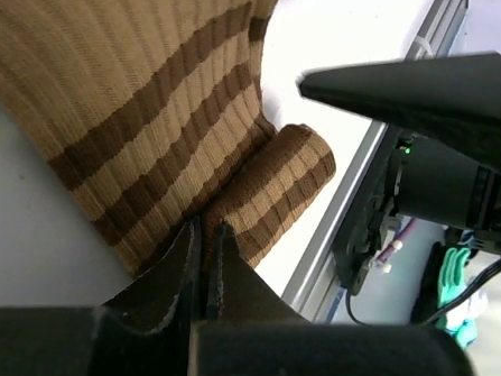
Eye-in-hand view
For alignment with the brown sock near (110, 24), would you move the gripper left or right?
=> left
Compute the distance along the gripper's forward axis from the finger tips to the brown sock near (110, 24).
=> approx. 6 millimeters
